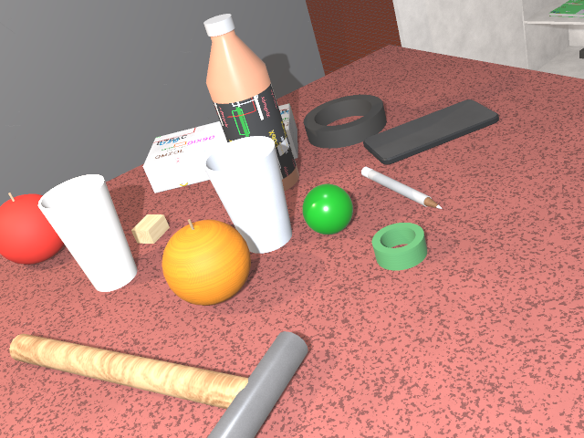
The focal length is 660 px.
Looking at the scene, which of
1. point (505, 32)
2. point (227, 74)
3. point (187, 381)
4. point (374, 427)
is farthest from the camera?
point (505, 32)

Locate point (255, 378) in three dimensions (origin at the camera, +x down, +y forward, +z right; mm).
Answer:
(114, 474, -26)

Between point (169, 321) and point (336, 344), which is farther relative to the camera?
point (169, 321)

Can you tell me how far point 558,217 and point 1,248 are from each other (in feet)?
1.903

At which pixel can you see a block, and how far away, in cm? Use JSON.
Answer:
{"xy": [150, 229], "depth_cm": 73.5}

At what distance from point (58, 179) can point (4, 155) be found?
0.095 meters

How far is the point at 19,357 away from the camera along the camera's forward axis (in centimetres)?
60.0

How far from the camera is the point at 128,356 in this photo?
21.29 inches

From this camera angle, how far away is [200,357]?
55.3 centimetres

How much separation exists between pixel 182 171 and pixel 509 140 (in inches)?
15.55

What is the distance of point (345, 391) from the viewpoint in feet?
1.557

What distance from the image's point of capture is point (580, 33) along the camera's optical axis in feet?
6.475

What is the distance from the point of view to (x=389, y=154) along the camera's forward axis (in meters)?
0.748

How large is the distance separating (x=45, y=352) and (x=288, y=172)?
322 mm

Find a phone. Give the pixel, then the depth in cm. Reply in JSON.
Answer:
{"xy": [430, 131], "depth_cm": 76.8}

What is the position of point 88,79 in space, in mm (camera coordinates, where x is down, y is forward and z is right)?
(-233, 1126, -341)

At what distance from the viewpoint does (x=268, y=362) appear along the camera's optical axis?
484mm

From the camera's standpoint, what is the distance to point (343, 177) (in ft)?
2.460

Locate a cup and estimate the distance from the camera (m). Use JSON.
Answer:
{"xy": [252, 191], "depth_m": 0.617}
